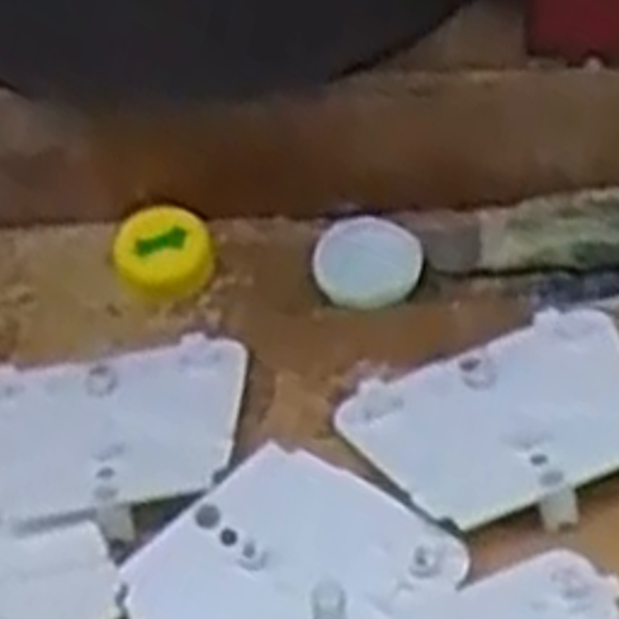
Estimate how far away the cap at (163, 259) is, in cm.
55.3
